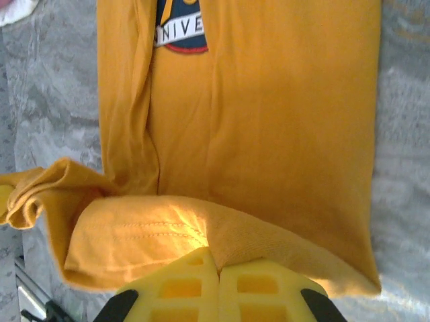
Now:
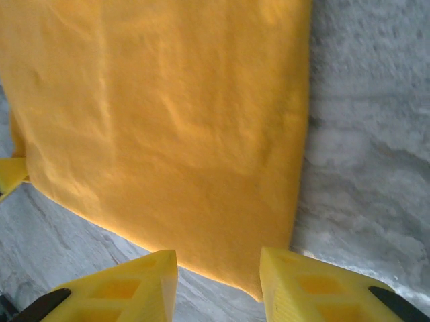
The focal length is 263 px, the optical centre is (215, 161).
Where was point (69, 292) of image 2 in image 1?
on the gripper
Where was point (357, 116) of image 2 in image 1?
[404, 170]
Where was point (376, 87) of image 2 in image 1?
[418, 151]
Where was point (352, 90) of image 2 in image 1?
[400, 152]
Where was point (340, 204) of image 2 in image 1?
[391, 231]
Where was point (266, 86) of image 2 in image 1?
[336, 145]
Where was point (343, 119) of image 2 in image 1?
[393, 171]
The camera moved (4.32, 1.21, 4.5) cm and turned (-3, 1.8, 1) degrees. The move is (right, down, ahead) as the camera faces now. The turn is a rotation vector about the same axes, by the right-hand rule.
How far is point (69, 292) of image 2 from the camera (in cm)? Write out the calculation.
In image 1: it moves with the camera, so can't triangulate
Estimated depth: about 6.1 cm
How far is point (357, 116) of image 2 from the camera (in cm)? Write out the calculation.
In image 1: (404, 170)
Lens distortion: small
Without the rotation = (404, 170) rotated by (3, -1.8, -1) degrees = (392, 153)
Shift in y = 153 - 116 = 37 px
Pixels from centre = 153 - 161 = -8 px
Depth = (focal length * move down - pixels from centre * move ahead) / shift = (263 * 1.21 - (-8) * 4.5) / 37 = (318.23 - (-36)) / 37 = 354.23 / 37 = 9.6 cm
